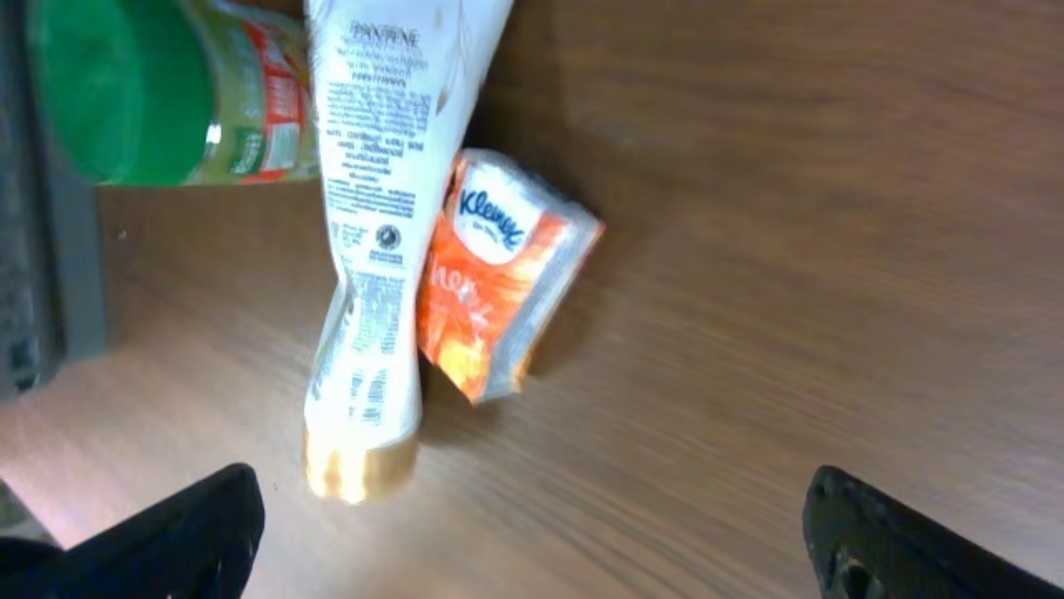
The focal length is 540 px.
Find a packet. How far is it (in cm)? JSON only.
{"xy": [516, 235], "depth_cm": 16.9}
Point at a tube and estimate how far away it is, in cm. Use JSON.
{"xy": [401, 50], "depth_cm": 17.2}
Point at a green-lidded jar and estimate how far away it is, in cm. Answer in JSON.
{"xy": [172, 77], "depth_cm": 16.6}
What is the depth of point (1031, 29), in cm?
11.9
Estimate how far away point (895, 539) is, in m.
0.071
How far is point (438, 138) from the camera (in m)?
0.176
